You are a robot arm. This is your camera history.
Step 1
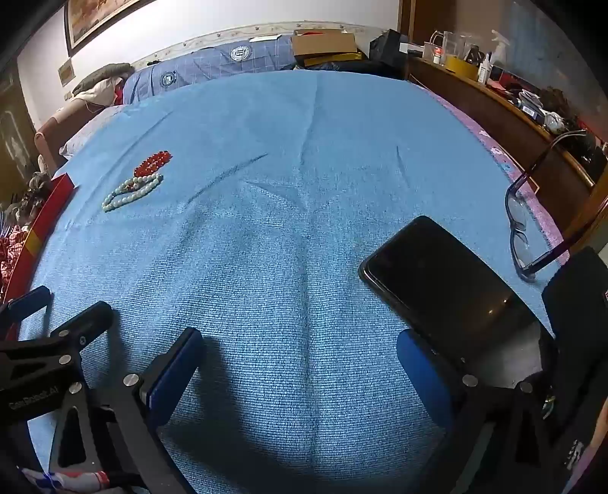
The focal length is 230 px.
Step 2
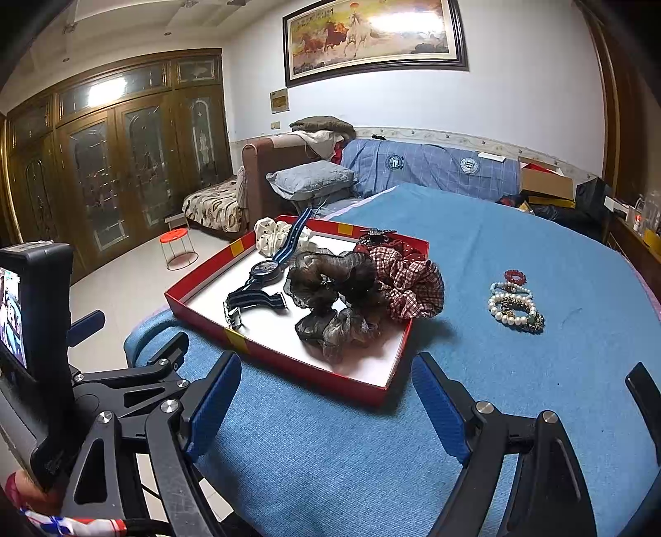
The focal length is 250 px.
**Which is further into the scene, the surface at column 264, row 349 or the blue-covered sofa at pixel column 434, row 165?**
blue-covered sofa at pixel column 434, row 165

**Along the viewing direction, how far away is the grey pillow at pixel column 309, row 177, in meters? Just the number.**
1.638

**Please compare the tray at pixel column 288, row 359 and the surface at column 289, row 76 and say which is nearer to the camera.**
tray at pixel column 288, row 359

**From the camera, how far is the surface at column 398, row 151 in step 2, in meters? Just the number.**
1.689

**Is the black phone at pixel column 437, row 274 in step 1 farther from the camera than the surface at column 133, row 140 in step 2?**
Nope

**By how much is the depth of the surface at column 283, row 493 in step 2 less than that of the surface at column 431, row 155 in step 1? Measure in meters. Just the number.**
0.099

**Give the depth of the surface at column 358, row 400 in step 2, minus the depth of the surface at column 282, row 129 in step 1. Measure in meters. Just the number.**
-0.064

